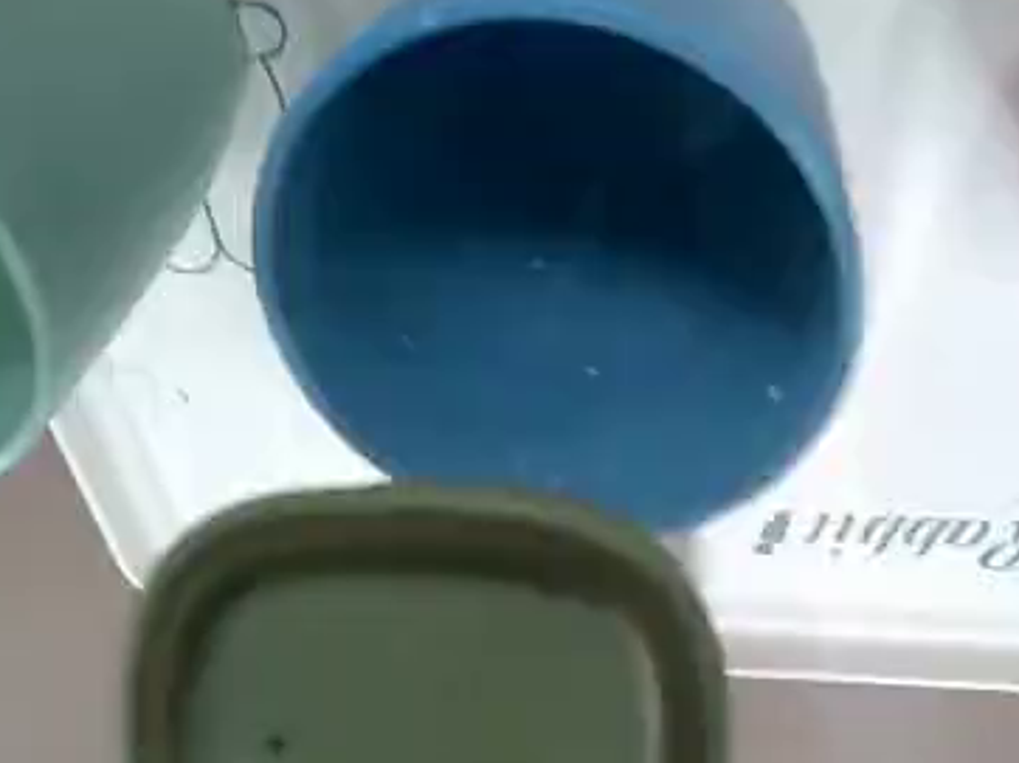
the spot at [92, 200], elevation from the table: 3.4 inches
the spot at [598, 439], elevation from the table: 3.5 inches
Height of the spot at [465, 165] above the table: 1.6 inches
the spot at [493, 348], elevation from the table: 2.9 inches
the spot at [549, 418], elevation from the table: 3.4 inches
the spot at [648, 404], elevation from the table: 3.2 inches
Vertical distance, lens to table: 8.9 inches
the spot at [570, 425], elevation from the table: 3.4 inches
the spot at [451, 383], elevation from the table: 3.4 inches
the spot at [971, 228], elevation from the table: 0.0 inches
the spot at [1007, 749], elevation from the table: 0.0 inches
